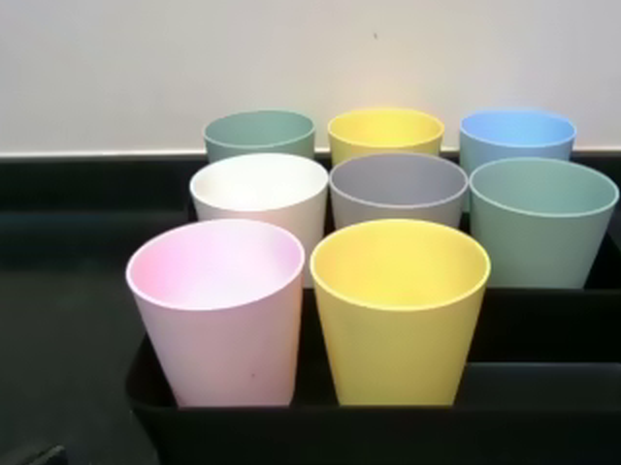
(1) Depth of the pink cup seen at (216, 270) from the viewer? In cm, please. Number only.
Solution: 29.9
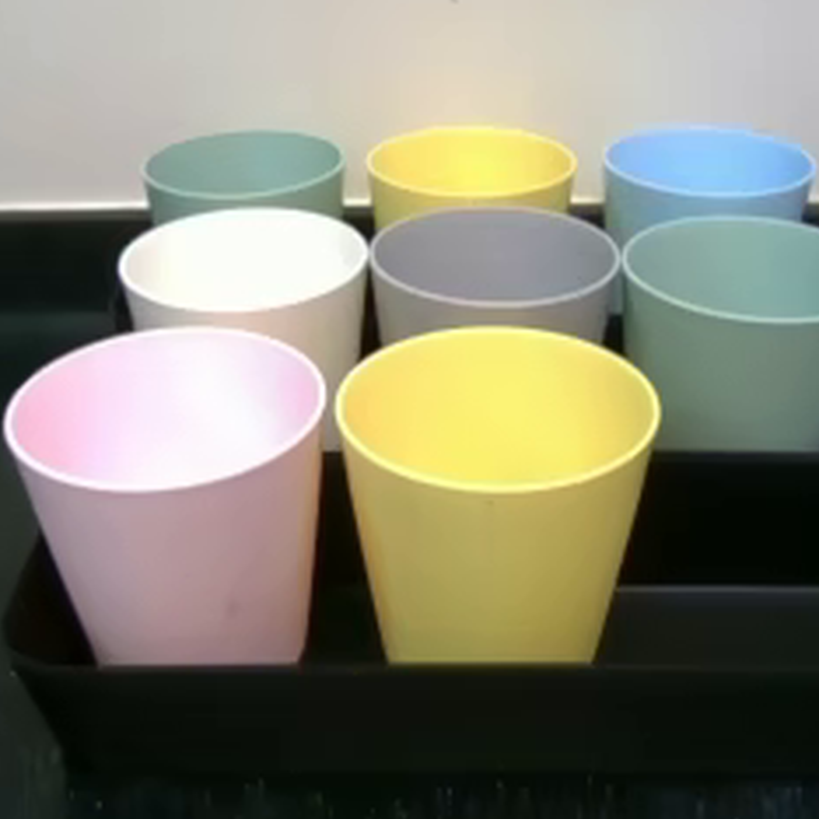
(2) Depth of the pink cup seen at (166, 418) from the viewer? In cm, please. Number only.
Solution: 29.9
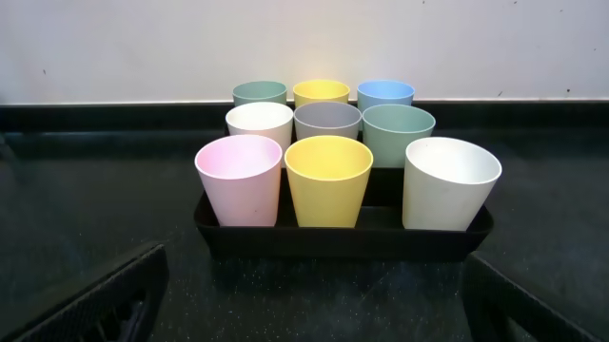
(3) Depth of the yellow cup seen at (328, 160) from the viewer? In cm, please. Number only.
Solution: 30.2
